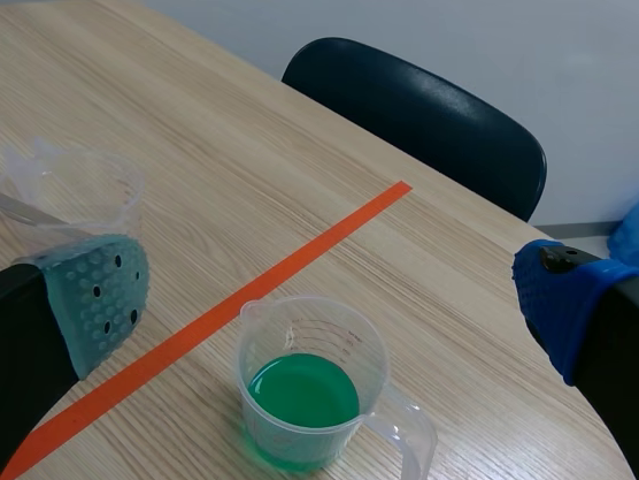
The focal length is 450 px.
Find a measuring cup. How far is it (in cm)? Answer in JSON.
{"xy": [323, 327], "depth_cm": 31.2}
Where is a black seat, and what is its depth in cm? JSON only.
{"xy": [440, 124], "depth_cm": 64.5}
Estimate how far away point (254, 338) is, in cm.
28.9
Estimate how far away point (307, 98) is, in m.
0.679
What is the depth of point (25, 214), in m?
0.312
